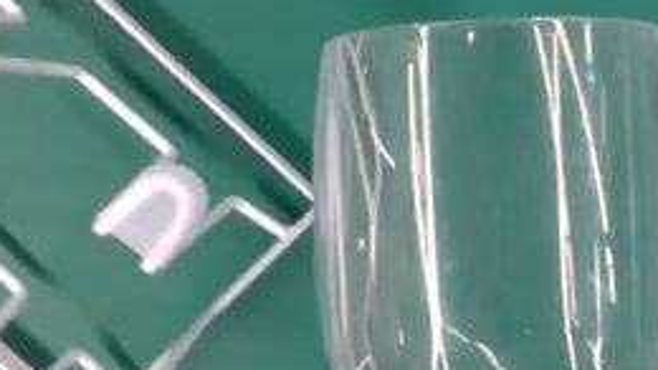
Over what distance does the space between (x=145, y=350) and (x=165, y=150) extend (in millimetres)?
85

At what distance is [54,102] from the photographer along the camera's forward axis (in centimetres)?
45.4

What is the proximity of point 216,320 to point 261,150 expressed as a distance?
74 mm

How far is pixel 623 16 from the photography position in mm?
438

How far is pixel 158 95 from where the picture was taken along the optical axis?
0.451 m

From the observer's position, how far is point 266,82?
0.449 metres

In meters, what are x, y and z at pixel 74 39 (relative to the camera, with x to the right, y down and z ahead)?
(-0.093, -0.054, 0.447)

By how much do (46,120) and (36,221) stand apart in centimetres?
4.0

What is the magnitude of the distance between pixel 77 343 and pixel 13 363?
1.00 inches

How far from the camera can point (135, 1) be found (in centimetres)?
44.3

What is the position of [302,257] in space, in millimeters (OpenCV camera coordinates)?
(-10, 29, 470)

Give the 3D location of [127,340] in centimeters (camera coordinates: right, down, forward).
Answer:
(-7.9, 6.2, 48.0)

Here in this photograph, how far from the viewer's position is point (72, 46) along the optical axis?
1.470ft

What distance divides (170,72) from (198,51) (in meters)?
0.013

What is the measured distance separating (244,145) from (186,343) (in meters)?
0.086

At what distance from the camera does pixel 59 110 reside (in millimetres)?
454

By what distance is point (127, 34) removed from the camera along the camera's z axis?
1.463 ft

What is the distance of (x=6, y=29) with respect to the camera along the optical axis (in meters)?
0.447
